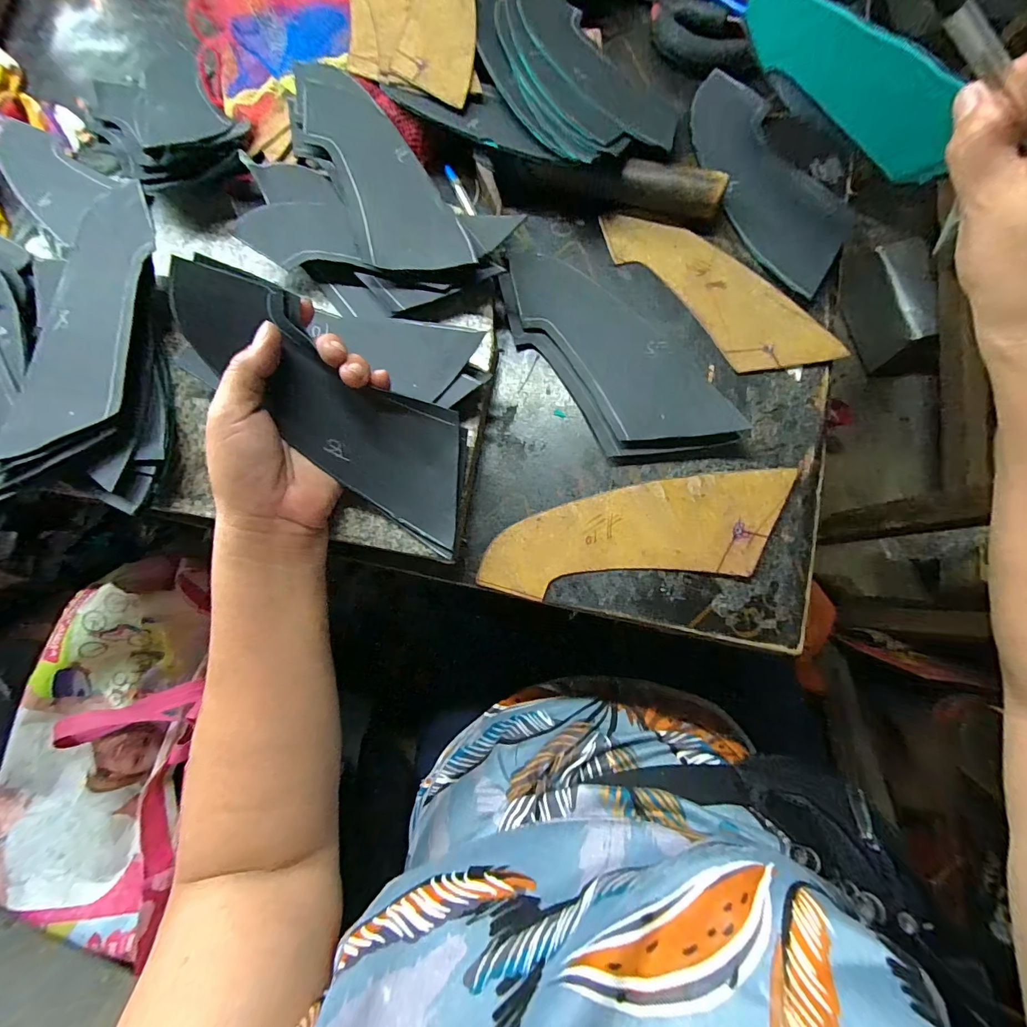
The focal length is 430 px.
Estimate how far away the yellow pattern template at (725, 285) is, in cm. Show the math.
Opposite edges: (621, 215), (802, 367)
Actual size: about 16.6 cm
Apparent size = sqrt((802 - 621)^2 + (367 - 215)^2) = 236 px
Depth = focal length * actual size / apparent size = 430 * 16.6 / 236 = 30.2 cm
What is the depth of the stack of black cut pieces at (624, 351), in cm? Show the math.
Opposite edges: (514, 246), (707, 445)
Actual size: about 19.3 cm
Apparent size = sqrt((707 - 514)^2 + (445 - 246)^2) = 277 px
Depth = focal length * actual size / apparent size = 430 * 19.3 / 277 = 30.0 cm
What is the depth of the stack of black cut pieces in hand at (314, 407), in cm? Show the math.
Opposite edges: (169, 283), (460, 494)
Actual size: about 21.4 cm
Apparent size = sqrt((460 - 169)^2 + (494 - 283)^2) = 359 px
Depth = focal length * actual size / apparent size = 430 * 21.4 / 359 = 25.6 cm
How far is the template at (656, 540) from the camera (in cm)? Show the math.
Opposite edges: (484, 554), (778, 519)
Actual size: about 18.8 cm
Apparent size = sqrt((778 - 484)^2 + (554 - 519)^2) = 296 px
Depth = focal length * actual size / apparent size = 430 * 18.8 / 296 = 27.3 cm
